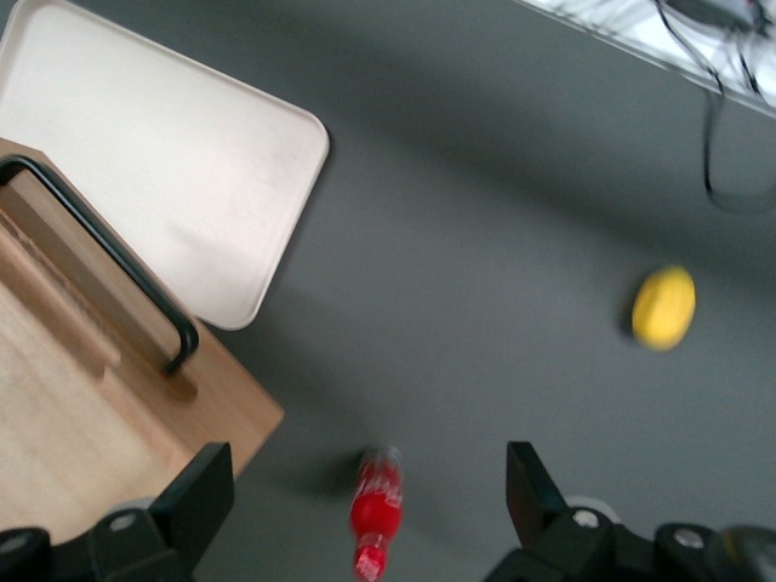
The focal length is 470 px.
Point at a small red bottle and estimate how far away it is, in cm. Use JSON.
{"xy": [374, 523], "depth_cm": 44.3}
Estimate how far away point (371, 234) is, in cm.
55.5
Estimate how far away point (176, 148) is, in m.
0.55
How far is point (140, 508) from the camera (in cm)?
10.2
